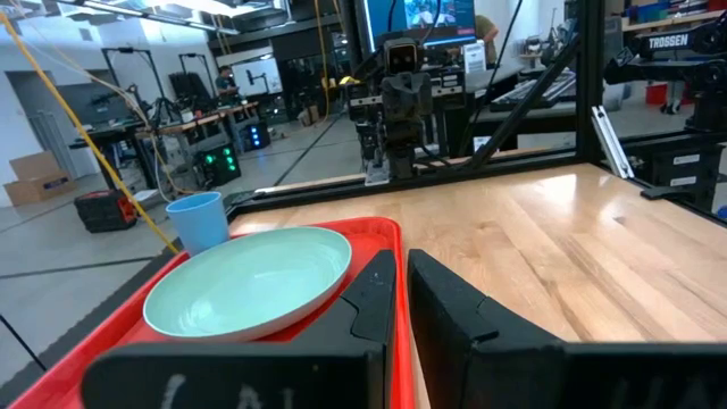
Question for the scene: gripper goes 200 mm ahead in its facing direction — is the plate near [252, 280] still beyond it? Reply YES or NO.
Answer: YES.
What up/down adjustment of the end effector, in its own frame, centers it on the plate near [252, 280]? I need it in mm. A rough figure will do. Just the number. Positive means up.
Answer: -204
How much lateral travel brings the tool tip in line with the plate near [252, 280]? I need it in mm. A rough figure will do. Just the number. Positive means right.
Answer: -165
